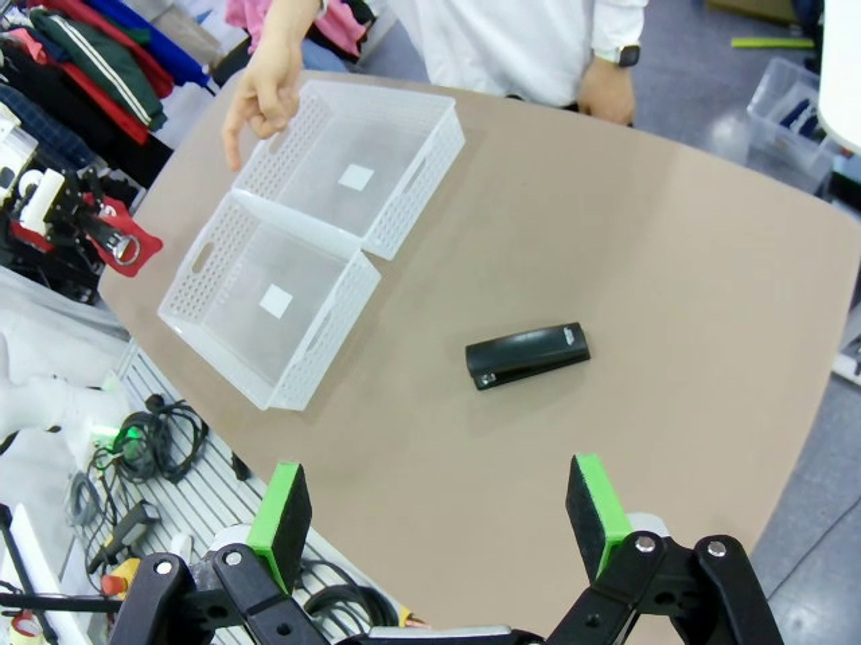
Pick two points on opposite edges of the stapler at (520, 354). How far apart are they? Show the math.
Real span ≈ 11.4 cm
Edge pixels: (468, 370), (584, 337)
Span in pixels = √((584 - 468)² + (370 - 337)²) = 121 px
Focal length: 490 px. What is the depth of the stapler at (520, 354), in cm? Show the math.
Distance = focal length × real span / span in pixels = 490 × 11.4 / 121 = 46.2 cm
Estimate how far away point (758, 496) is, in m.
0.357
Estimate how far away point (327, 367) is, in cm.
58.1
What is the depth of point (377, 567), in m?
0.477
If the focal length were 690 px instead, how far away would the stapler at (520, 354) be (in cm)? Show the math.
Distance = focal length × real span / span in pixels = 690 × 11.4 / 121 = 65.0 cm
